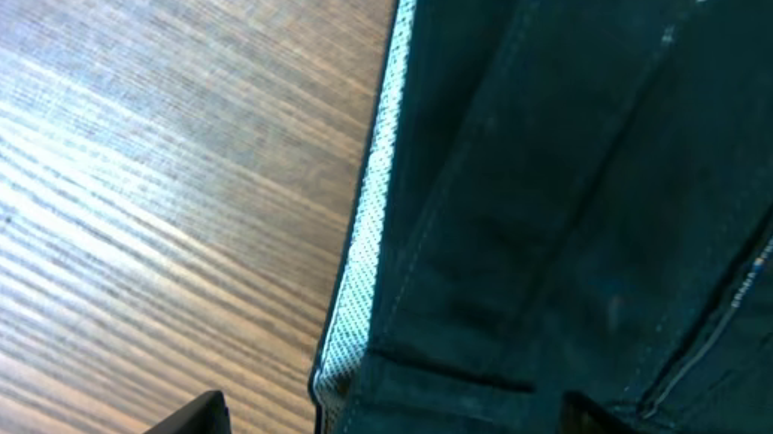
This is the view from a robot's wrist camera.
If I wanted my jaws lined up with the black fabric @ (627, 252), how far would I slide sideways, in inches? right by 2.7
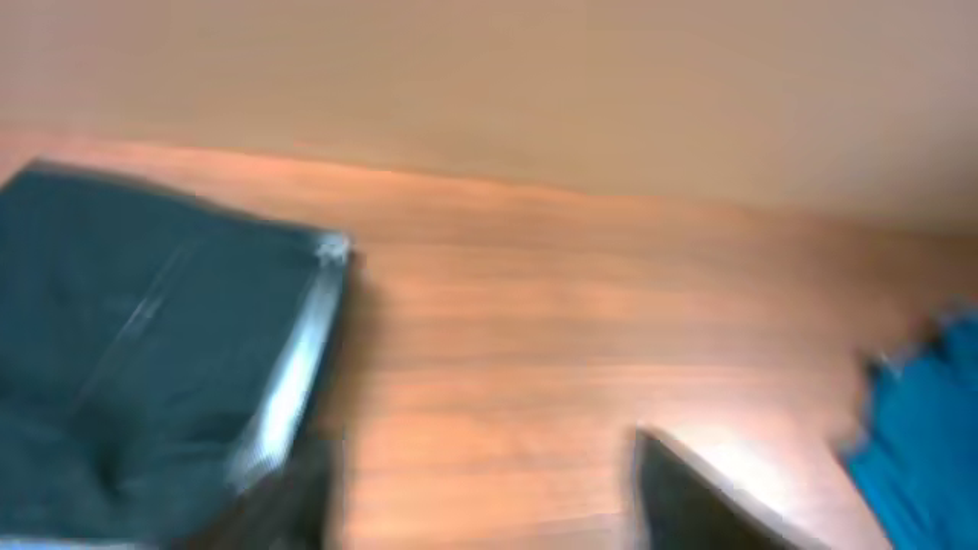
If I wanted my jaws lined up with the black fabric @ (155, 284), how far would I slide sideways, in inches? left by 9.0
